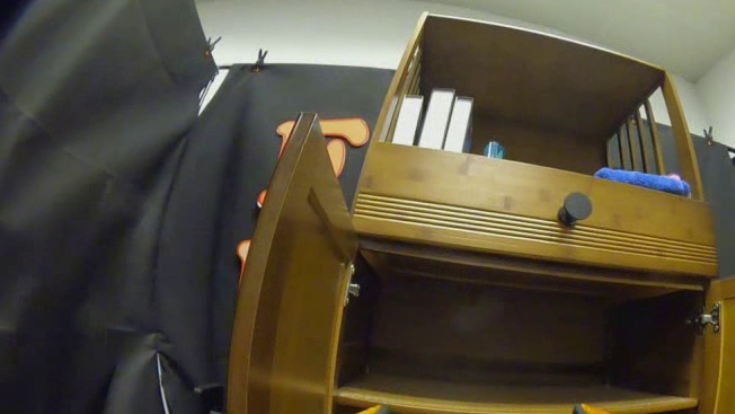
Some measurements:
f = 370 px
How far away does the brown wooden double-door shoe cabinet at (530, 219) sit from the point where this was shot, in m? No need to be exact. 0.45 metres.
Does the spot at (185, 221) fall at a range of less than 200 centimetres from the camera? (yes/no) Yes.
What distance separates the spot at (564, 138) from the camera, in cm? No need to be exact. 93 centimetres.
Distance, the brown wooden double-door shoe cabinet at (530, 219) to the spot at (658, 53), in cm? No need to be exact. 256 centimetres.
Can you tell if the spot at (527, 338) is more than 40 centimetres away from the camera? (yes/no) Yes.
